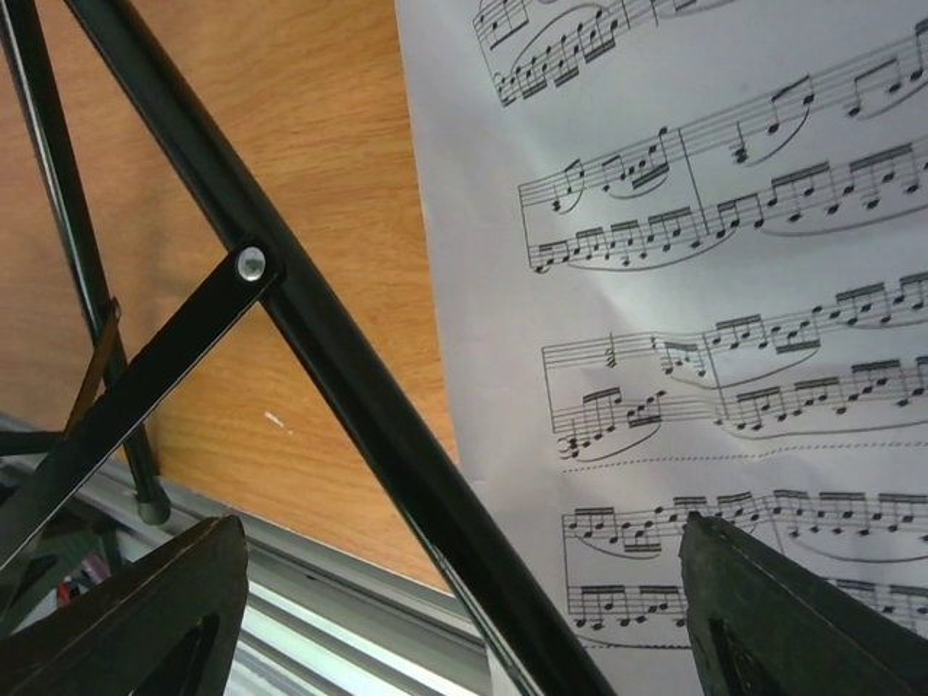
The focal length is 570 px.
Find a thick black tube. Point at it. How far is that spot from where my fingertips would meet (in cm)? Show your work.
Where the fingertips would meet: at (463, 546), depth ≈ 9.5 cm
Thick black tube: at (429, 492), depth ≈ 9.8 cm
Ahead = object depth - fingertip depth = 9.8 - 9.5 = 0.3 cm
Right of the fingertips ≈ -0.6 cm
Down from the fingertips ≈ -0.8 cm
Straight-line distance = √(ahead² + right² + down²) = √(0.3² + (-0.6)² + (-0.8)²) = 1.0 cm
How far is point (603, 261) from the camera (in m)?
0.15
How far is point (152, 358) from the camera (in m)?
0.11
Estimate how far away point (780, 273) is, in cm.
12.3
